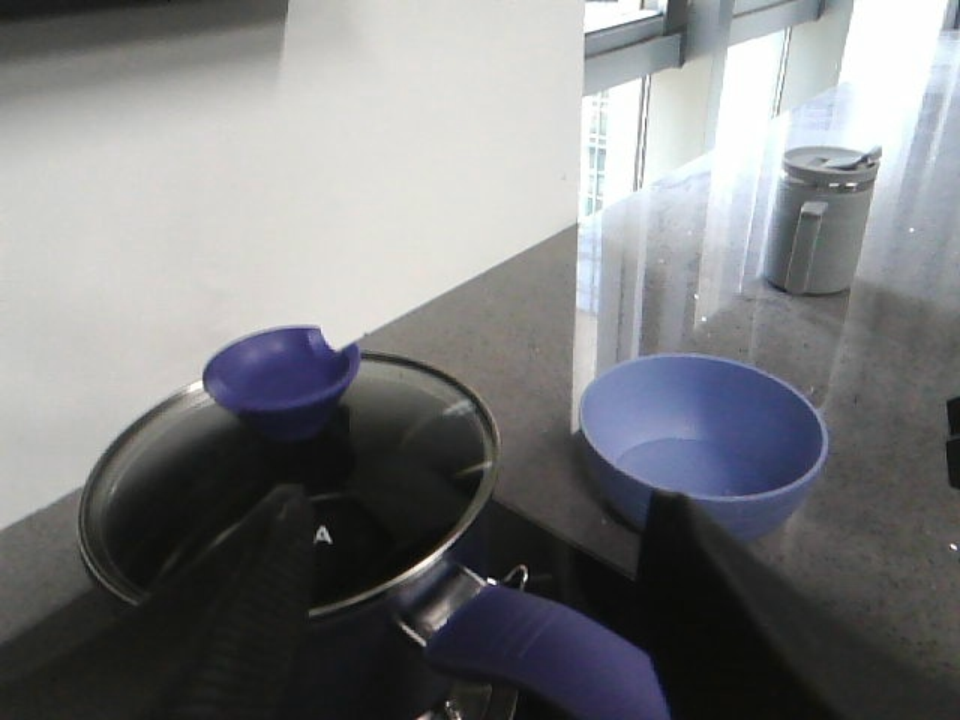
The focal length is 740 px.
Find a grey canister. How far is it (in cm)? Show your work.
Position in the image: (825, 188)
Opposite edges: (808, 293), (833, 148)
Apparent span = sqrt((833 - 808)^2 + (293 - 148)^2) = 147 px
True span ≈ 14.2 cm
Distance from the camera = focal length * true span / apparent span = 740 * 14.2 / 147 = 71.5 cm
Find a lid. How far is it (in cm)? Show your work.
Position in the image: (395, 473)
Opposite edges: (79, 529), (496, 456)
Apparent span = sqrt((496 - 79)^2 + (529 - 456)^2) = 423 px
True span ≈ 16.0 cm
Distance from the camera = focal length * true span / apparent span = 740 * 16.0 / 423 = 28.0 cm
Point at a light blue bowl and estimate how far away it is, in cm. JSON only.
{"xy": [708, 428], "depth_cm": 52.7}
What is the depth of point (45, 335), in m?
0.469
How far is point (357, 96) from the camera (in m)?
0.598
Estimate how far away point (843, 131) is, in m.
1.202
